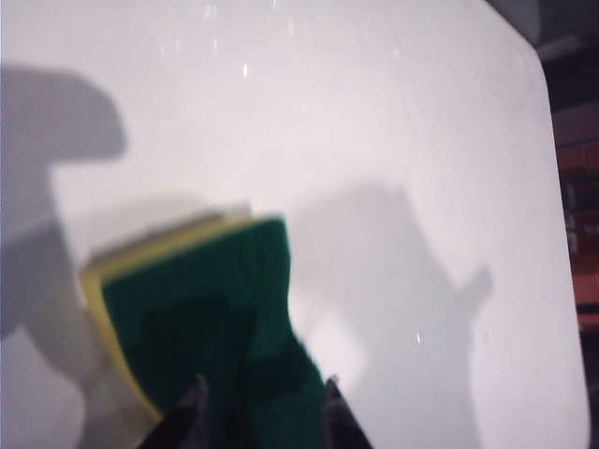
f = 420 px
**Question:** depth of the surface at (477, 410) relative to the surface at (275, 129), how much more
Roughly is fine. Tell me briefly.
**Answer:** It's 0.11 meters deeper.

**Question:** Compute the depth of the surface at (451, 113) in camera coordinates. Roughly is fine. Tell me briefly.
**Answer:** Looks like 0.33 meters.

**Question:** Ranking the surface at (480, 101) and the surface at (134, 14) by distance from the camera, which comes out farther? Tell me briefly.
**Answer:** The more distant is the surface at (480, 101).

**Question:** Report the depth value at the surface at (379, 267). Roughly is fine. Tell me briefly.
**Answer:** 0.24 meters.

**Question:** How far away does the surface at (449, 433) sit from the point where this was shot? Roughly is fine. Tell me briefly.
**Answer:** Roughly 0.28 meters.

